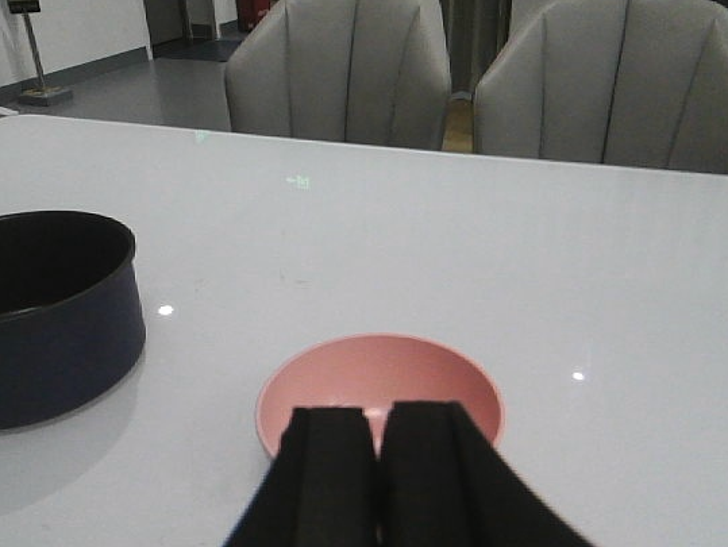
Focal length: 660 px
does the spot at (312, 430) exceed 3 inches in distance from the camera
yes
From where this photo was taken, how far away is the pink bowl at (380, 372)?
17 inches
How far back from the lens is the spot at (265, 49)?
54 inches
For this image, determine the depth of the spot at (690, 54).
46 inches
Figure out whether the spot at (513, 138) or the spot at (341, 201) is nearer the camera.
the spot at (341, 201)
